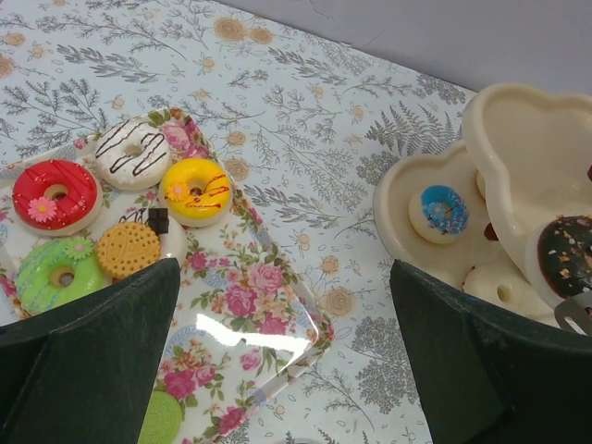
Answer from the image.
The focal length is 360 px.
Input: Turning the image 90 degrees counterclockwise, in which half would the lime-green donut at column 43, row 290 land, bottom or top?
Output: Bottom.
Input: To pan the camera from the white donut at column 132, row 153 toward the blue-iced donut at column 438, row 212, which way should it not turn, left or right?
Output: Left.
Input: If the hand sits mid-frame, which side of it, right or left, has less room to spare because of the lime-green donut at column 43, row 290?
Output: Left.
Input: If the arm on the image's right takes whichever of the two is further right, which does it take, the blue-iced donut at column 438, row 212 or the white donut at column 132, row 153?
Output: The blue-iced donut.
